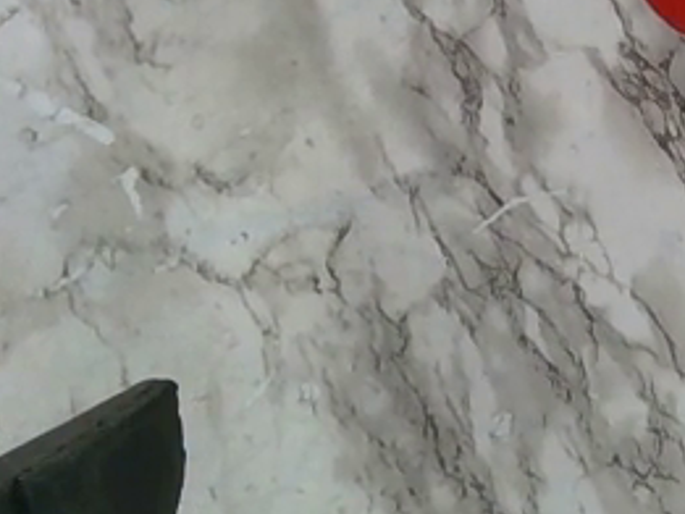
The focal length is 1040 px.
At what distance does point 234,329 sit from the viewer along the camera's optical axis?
375 mm

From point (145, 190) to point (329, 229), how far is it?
66 millimetres

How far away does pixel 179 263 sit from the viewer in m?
0.38

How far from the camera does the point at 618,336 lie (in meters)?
0.37

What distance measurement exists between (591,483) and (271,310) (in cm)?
12.9

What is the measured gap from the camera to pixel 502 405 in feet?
1.20

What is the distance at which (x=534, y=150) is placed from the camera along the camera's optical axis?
0.39 meters

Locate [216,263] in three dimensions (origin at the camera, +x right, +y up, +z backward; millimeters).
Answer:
(-43, -2, -381)

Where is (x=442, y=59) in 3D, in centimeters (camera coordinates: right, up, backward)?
(3.9, 7.7, -40.2)

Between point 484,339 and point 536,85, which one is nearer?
point 484,339

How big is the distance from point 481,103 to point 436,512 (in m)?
0.15

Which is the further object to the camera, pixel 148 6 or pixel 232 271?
pixel 148 6

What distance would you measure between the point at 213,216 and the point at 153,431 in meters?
0.25

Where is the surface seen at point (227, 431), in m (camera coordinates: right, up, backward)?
(-0.038, -0.060, -0.366)

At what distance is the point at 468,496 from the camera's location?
0.36 metres

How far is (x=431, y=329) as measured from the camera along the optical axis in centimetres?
37.4

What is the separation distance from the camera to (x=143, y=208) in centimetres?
38.7

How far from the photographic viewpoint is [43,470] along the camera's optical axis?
114 millimetres

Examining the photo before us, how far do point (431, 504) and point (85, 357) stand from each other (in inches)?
5.06

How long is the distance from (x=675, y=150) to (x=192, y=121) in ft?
0.60
